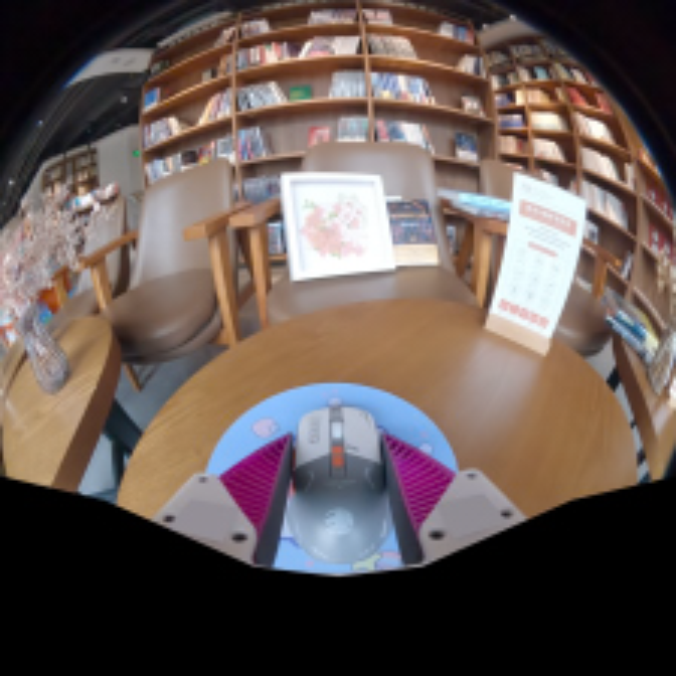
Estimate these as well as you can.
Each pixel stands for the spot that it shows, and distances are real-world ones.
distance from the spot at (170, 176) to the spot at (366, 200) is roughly 78.7 cm
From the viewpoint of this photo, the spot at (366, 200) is 67.4 cm away.
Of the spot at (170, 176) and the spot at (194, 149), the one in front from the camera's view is the spot at (170, 176).
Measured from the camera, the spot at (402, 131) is 122.9 cm away.
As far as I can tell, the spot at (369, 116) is 116.8 cm from the camera.
